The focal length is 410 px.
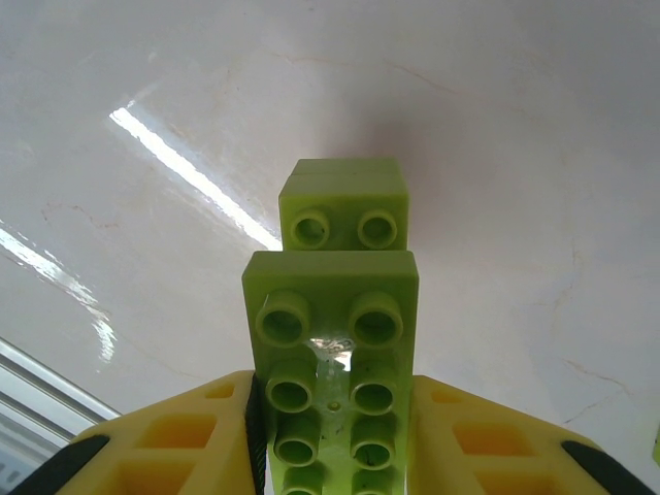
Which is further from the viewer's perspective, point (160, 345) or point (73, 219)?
point (160, 345)

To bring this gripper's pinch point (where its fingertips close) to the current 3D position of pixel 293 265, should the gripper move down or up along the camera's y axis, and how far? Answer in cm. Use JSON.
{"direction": "up", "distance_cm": 3.0}

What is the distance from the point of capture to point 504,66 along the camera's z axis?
0.492 feet

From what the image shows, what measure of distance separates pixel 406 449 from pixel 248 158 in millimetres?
130

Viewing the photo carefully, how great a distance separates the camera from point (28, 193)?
0.615 feet

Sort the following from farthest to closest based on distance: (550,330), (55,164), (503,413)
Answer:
(550,330) → (55,164) → (503,413)

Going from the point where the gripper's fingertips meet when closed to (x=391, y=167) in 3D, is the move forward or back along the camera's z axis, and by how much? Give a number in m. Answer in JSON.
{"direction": "forward", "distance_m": 0.027}

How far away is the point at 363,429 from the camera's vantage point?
83mm

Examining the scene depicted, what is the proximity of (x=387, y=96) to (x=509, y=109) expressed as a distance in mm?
48

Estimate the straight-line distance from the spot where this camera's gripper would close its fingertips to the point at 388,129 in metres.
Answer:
0.109

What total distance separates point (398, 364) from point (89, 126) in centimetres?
16.5

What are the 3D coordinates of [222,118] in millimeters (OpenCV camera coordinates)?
(-43, -53, 166)

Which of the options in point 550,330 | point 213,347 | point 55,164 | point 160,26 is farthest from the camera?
point 213,347

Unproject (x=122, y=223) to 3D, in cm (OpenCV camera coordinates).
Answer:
(-9.7, -1.2, 19.1)

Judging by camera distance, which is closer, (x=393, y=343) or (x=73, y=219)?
(x=393, y=343)

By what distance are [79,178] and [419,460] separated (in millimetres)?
184

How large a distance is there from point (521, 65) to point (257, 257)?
130mm

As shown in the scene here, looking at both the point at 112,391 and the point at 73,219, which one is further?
the point at 112,391

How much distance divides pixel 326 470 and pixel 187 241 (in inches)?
5.25

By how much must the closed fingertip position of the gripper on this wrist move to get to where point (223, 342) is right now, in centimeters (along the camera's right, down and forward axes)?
(-5.8, 1.8, 12.5)

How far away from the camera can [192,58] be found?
15.6cm

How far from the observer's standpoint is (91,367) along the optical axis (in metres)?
0.235

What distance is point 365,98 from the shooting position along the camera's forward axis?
15.9 centimetres

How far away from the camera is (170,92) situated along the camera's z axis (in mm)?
163

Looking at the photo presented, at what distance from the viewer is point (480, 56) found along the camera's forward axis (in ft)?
0.489

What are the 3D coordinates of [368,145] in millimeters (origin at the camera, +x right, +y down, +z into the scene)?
(17, -42, 167)

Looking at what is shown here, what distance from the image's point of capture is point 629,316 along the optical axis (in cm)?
19.3
